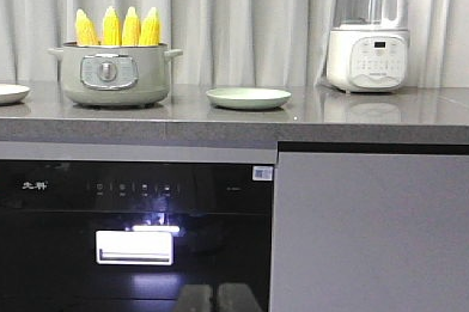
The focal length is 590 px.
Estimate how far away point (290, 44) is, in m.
1.75
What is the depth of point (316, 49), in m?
1.77
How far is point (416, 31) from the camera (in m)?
1.74
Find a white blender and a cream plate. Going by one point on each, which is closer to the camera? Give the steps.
White blender: at (369, 37), depth: about 154.8 cm
Cream plate: at (253, 102), depth: about 129.6 cm
Depths: 129.6 < 154.8
Closer: cream plate
